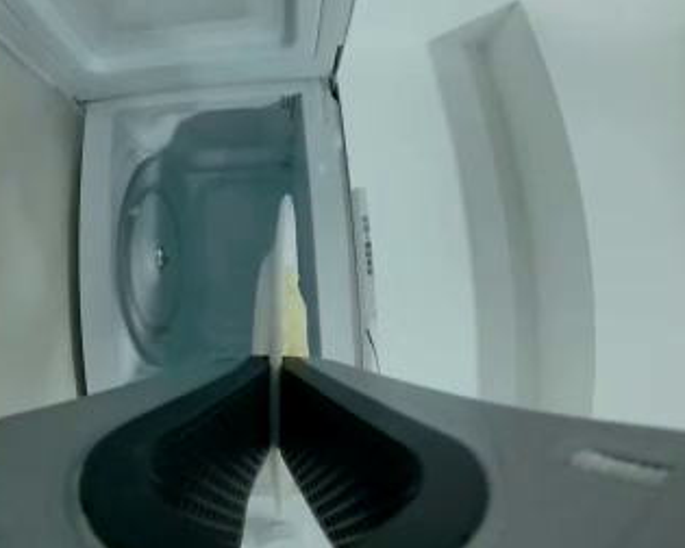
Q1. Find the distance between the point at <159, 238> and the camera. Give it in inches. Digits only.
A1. 13.2

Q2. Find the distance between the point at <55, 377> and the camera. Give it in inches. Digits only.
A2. 8.9

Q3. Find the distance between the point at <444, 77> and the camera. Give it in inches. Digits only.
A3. 25.4

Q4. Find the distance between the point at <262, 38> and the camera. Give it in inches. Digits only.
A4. 7.5

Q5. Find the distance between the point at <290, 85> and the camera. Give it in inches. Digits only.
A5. 9.9

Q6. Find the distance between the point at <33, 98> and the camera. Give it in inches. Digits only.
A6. 6.5

